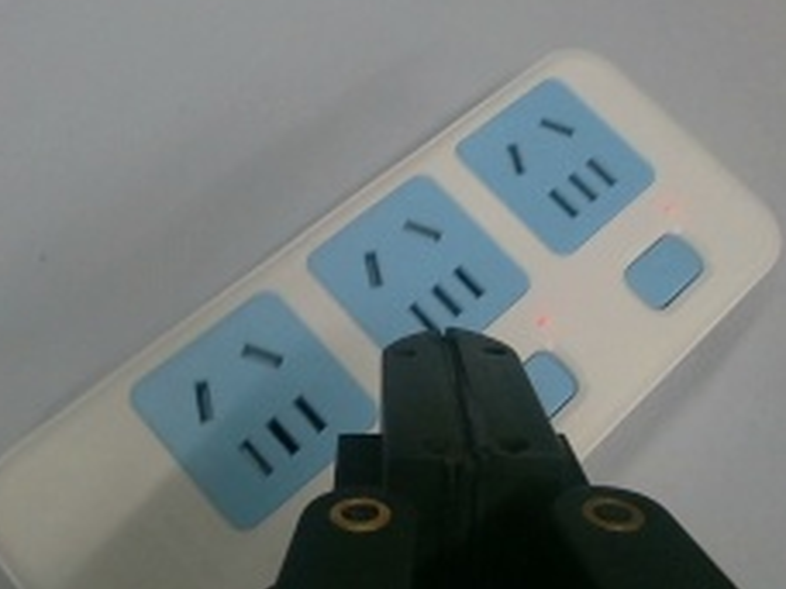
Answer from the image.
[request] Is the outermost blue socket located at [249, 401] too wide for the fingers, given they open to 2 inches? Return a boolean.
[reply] false
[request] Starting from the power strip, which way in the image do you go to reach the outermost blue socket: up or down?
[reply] down
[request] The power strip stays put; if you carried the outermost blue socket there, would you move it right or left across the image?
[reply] right
